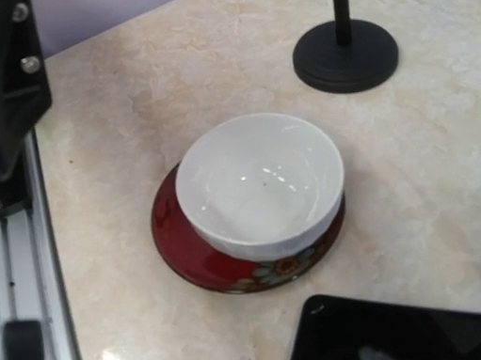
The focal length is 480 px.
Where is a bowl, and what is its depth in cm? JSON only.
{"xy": [260, 179], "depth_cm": 38.2}
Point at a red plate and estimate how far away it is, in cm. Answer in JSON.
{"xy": [208, 268], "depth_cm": 35.1}
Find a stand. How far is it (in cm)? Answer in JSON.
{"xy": [345, 54], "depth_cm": 47.4}
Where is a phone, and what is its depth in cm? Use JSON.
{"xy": [340, 327], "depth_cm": 30.3}
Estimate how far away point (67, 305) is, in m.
0.39
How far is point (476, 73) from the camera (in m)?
0.43
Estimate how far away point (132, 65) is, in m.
0.60
